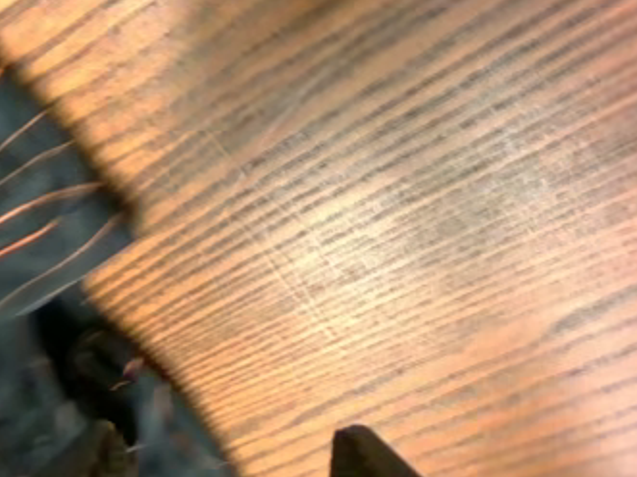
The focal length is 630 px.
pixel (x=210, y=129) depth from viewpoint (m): 0.137
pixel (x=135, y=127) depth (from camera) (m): 0.137
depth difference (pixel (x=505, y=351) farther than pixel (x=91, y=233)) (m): 0.027
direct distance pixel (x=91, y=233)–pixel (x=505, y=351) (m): 0.115
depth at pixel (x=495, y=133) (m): 0.139
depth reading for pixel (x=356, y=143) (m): 0.140
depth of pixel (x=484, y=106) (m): 0.135
